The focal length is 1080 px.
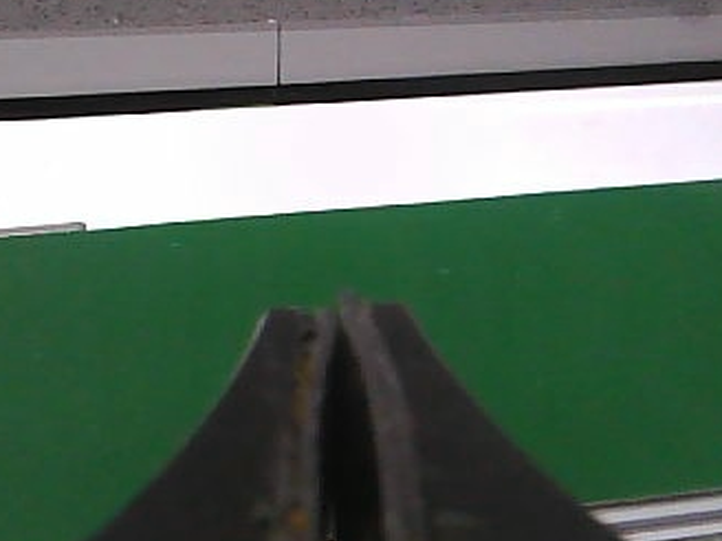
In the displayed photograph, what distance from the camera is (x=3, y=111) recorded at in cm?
60.2

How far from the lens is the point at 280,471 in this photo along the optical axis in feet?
0.273

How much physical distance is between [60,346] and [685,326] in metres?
0.225

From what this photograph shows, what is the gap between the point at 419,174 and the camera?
1.904 ft

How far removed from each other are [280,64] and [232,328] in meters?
0.260

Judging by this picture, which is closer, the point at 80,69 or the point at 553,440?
the point at 553,440

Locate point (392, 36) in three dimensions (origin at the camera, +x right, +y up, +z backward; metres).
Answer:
(0.019, 0.135, -0.612)

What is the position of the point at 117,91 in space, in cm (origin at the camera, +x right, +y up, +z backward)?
(-14.0, 10.2, -60.9)

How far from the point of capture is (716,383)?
386 millimetres

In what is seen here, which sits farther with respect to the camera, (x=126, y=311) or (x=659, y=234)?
(x=659, y=234)

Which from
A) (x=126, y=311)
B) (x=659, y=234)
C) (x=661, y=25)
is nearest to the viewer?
(x=126, y=311)

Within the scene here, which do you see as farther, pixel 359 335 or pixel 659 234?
pixel 659 234

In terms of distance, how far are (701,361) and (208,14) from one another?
31.9cm

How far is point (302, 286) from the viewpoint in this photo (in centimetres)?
41.3

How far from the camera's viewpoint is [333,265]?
1.384 feet

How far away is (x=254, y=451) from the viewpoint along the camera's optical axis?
3.39 inches

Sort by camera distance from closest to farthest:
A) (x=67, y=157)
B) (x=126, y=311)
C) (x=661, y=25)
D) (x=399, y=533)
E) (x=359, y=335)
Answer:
1. (x=399, y=533)
2. (x=359, y=335)
3. (x=126, y=311)
4. (x=67, y=157)
5. (x=661, y=25)

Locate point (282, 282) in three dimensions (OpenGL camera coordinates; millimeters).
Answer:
(-30, -5, -414)

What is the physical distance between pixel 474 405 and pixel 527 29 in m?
0.559

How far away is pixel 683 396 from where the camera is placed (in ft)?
1.251

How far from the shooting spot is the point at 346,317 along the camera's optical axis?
0.115 metres

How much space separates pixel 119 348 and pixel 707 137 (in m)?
0.381

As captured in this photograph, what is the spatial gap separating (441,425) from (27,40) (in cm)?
53.5
